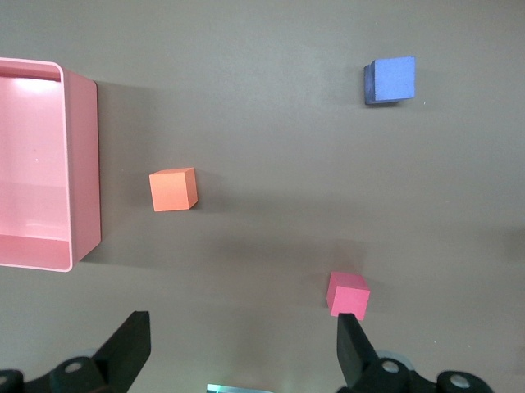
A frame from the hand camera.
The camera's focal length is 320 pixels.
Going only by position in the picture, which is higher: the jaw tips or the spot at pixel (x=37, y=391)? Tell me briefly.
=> The jaw tips are higher in the picture.
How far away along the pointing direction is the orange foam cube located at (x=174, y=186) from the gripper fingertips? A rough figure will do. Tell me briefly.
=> Something like 36 centimetres.
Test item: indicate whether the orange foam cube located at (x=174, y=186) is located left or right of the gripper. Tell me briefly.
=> Confirmed: left.
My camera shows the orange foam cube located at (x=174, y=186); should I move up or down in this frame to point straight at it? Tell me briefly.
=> Up, in the camera frame.
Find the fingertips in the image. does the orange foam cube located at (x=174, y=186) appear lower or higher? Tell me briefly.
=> In the image, the orange foam cube located at (x=174, y=186) appears higher than the fingertips.
